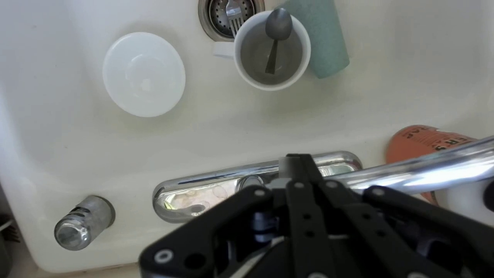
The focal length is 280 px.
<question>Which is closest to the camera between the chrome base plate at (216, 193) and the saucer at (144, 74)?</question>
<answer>The chrome base plate</answer>
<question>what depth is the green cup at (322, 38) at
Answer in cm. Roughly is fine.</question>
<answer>~42 cm</answer>
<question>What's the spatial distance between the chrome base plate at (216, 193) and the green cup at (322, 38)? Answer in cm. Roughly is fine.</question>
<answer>~27 cm</answer>
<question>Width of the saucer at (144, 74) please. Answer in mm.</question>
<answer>~140 mm</answer>
